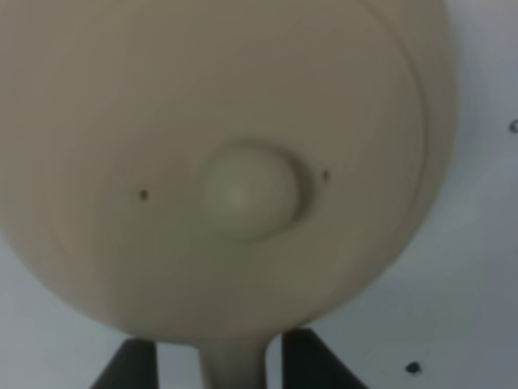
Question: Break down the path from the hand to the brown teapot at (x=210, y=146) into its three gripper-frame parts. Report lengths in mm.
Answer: Your fingertips get to the brown teapot at (x=210, y=146) if you move the hand 1 mm to the left, 44 mm up and 1 mm back.

